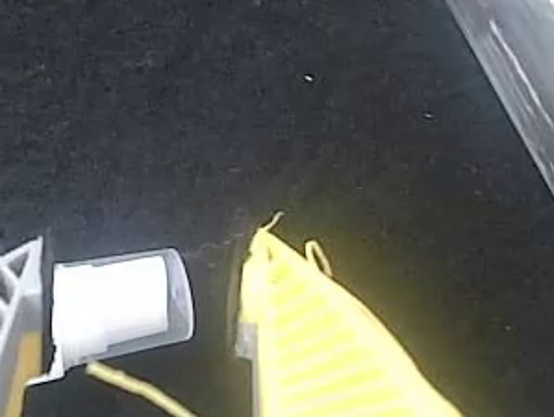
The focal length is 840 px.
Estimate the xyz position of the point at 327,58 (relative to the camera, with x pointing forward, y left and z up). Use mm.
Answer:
(232, -14, 41)

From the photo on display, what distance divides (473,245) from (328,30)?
71 mm

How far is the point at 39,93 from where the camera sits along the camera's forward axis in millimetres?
220

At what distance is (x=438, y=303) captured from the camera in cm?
20.2

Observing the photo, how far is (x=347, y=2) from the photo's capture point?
24.1 centimetres

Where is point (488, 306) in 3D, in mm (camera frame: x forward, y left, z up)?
(202, -47, -22)

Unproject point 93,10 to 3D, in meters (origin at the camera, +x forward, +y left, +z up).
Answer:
(0.237, 0.053, 0.057)

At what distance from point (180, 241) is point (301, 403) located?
106 mm

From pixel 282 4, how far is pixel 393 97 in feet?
0.141

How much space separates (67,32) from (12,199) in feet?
0.183

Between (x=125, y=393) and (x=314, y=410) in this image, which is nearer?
(x=314, y=410)

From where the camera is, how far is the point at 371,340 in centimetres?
11.4

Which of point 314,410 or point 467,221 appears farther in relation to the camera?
point 467,221

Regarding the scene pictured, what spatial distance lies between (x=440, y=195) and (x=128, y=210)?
7.6 cm

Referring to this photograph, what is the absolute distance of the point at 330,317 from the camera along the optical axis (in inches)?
4.69

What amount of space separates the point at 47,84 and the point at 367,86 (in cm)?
8.6

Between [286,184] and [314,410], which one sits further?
[286,184]

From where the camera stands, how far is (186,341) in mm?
189

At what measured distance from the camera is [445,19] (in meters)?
0.241

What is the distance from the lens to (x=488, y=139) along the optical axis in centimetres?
22.3

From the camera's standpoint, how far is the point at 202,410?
0.184 m
